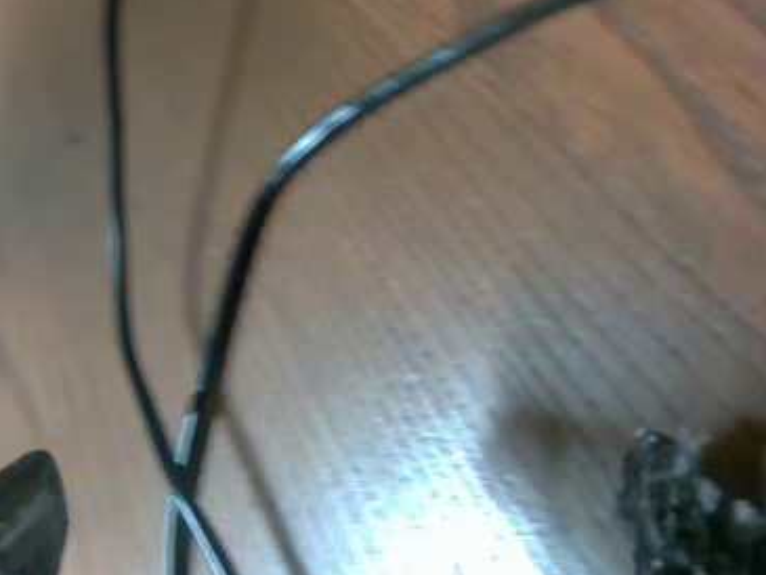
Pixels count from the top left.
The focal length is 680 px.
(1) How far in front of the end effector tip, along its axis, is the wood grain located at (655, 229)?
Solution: Close to 0.031 metres.
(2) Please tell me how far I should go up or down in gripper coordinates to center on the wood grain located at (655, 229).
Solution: It's 0.031 metres up.
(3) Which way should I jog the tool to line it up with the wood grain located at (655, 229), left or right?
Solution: Right, judging by the image.
